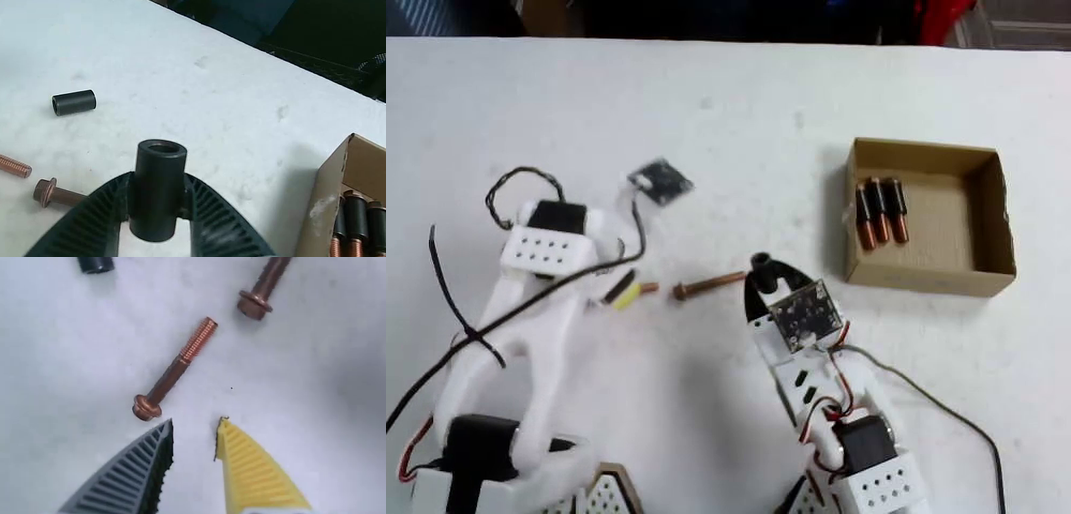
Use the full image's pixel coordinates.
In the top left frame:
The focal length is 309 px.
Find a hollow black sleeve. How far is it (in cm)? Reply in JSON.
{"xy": [159, 188], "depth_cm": 12.1}
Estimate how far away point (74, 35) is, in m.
0.359
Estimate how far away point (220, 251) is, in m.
0.087
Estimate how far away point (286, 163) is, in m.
0.282
